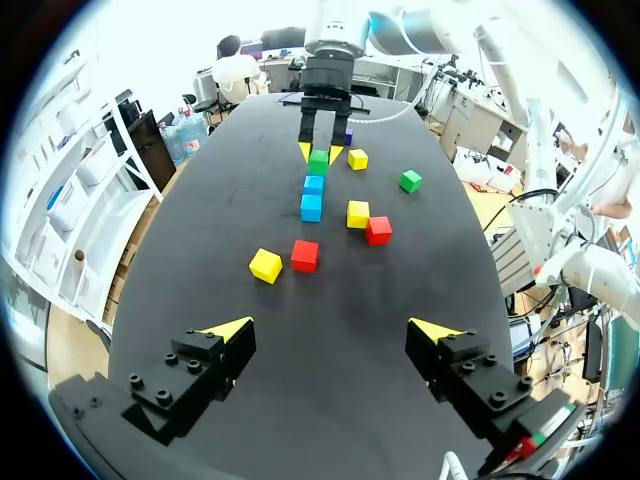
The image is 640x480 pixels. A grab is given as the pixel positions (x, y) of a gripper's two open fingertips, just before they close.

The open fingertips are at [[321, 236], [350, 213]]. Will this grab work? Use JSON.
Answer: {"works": false, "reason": "finger_hits_object"}

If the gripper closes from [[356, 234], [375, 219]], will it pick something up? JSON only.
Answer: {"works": true}

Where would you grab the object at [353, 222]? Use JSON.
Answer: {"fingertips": [[344, 211], [388, 244]]}

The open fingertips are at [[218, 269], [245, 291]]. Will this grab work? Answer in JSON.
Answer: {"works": false, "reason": "misses"}

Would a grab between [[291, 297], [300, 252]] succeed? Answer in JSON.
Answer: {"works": false, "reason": "misses"}

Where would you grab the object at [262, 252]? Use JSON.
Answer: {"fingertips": [[261, 292], [272, 248]]}

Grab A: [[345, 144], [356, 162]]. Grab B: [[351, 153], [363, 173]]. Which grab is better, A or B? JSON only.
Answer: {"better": "B", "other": "finger_hits_object"}

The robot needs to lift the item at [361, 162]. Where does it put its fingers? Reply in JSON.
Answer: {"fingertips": [[338, 157], [369, 172]]}

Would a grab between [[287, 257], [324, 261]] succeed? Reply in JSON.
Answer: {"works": true}

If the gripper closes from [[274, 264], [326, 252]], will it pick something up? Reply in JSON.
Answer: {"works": false, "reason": "blocked"}

